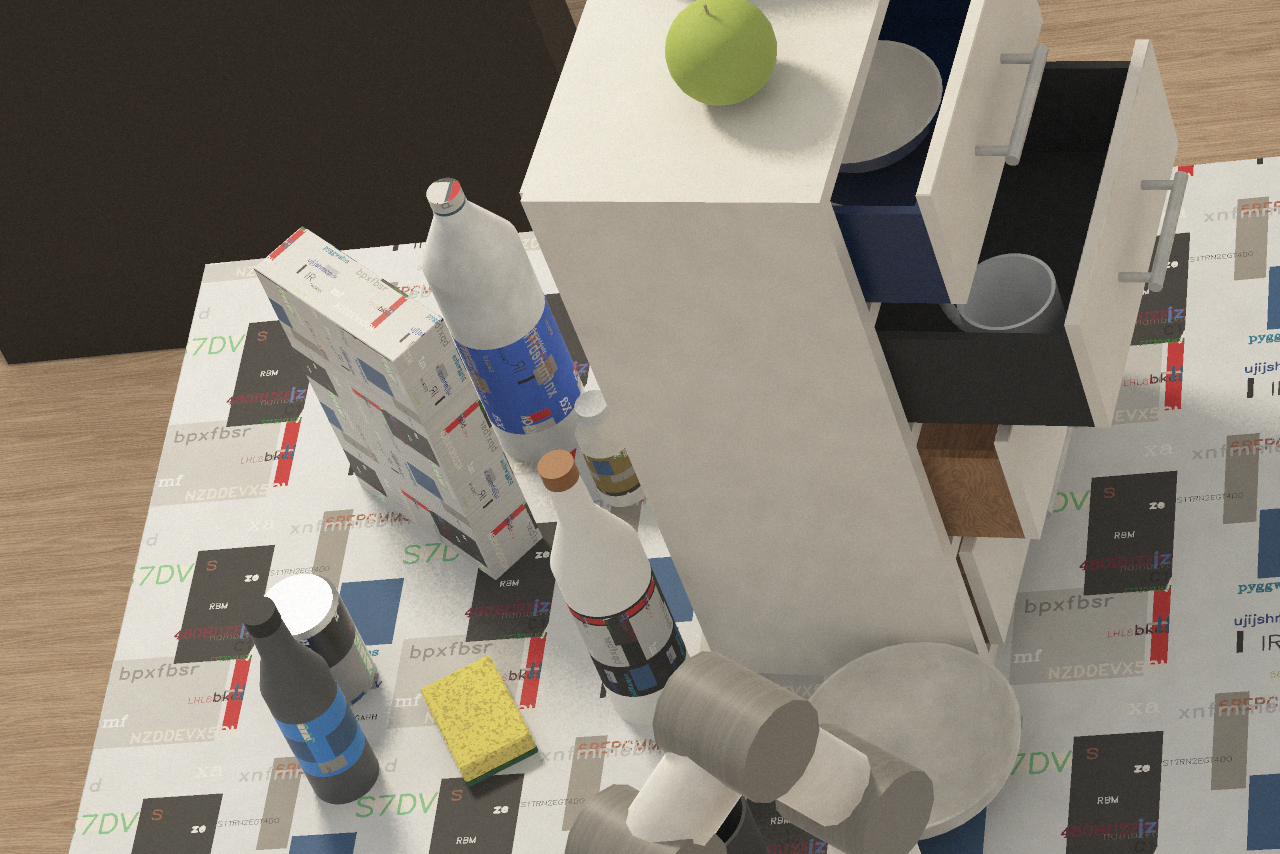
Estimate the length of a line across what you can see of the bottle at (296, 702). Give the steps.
True span ≈ 5.9 cm
Endpoints: (273, 715), (336, 682)
Apparent span = √((336 - 273)² + (715 - 682)²) = 71 px
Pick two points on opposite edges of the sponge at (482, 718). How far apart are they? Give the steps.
True span ≈ 6.6 cm
Endpoints: (444, 738), (514, 703)
Apparent span = √((514 - 444)² + (738 - 703)²) = 78 px
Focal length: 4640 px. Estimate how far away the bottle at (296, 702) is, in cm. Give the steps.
Depth = focal length · true span / apparent span = 4640 · 5.9 / 71 = 385.6 cm
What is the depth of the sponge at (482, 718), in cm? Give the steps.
Depth = focal length · true span / apparent span = 4640 · 6.6 / 78 = 392.6 cm
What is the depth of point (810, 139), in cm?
343.8
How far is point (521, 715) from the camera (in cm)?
393.4
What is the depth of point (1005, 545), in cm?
381.6
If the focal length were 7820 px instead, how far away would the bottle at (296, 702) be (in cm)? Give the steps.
Depth = focal length · true span / apparent span = 7820 · 5.9 / 71 = 649.8 cm
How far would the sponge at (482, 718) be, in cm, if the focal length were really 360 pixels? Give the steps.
Depth = focal length · true span / apparent span = 360 · 6.6 / 78 = 30.5 cm
